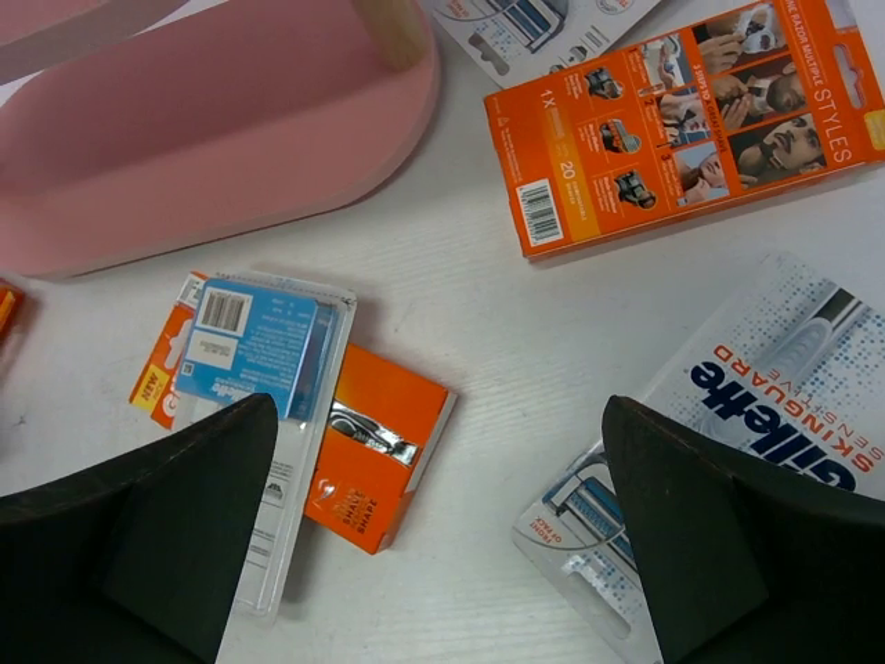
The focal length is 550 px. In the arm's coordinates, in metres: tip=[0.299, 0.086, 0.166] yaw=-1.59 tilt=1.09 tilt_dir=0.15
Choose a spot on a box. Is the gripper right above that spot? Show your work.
Box: at (389, 415)
Where the gripper would land: (524, 419)
Offset right in the image ~ -0.071 m
Offset up in the image ~ 0.002 m
Image right, in the arm's axes = (cos(yaw), sin(yaw)) = (cos(-1.59), sin(-1.59)) = (-0.019, -1.000)
Image up, in the arm's axes = (-sin(yaw), cos(yaw)) = (1.000, -0.019)
Move = offset right * image right + offset up * image up = -0.071 * (-0.019, -1.000) + 0.002 * (1.000, -0.019) = (0.003, 0.071) m
Target = tip + move = (0.299, 0.086) + (0.003, 0.071) = (0.302, 0.157) m
Distance to move = sqrt(0.003**2 + 0.071**2) = 0.071 m
Lined up (within 0.02 m)? 0.071 >= 0.02, so no
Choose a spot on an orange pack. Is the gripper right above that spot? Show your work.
Orange pack: at (741, 107)
Where the gripper would land: (524, 419)
Offset right in the image ~ 0.120 m
Offset up in the image ~ 0.155 m
Image right, in the arm's axes = (cos(yaw), sin(yaw)) = (cos(-1.59), sin(-1.59)) = (-0.019, -1.000)
Image up, in the arm's axes = (-sin(yaw), cos(yaw)) = (1.000, -0.019)
Move = offset right * image right + offset up * image up = 0.120 * (-0.019, -1.000) + 0.155 * (1.000, -0.019) = (0.153, -0.123) m
Target = tip + move = (0.299, 0.086) + (0.153, -0.123) = (0.452, -0.037) m
Distance to move = sqrt(0.153**2 + (-0.123)**2) = 0.196 m
Lined up (within 0.02 m)? 0.196 >= 0.02, so no
